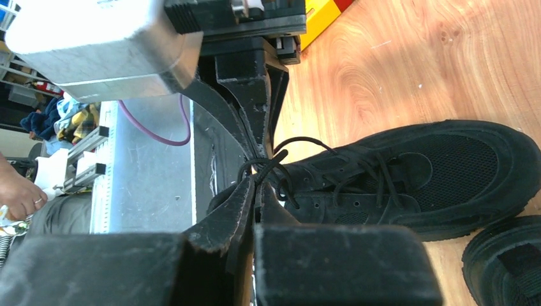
By how much, and which way, is the black shoe at x=502, y=253 off to the side of the gripper?
Right by 153 mm.

